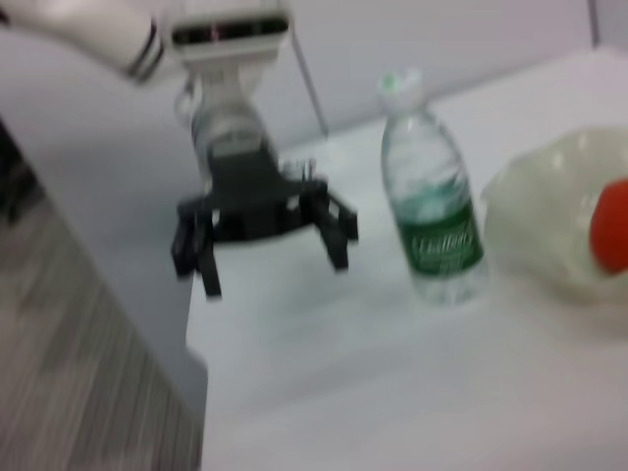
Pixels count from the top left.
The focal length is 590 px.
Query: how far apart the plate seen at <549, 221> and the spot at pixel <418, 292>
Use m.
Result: 0.123 meters
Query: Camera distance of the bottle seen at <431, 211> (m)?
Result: 0.414 meters
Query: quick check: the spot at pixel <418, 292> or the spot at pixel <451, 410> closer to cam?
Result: the spot at pixel <451, 410>
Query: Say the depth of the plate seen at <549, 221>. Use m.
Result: 0.488 meters
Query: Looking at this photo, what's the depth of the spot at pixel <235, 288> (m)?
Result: 0.576 meters
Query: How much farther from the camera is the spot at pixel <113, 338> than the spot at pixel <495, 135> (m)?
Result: 1.138 meters
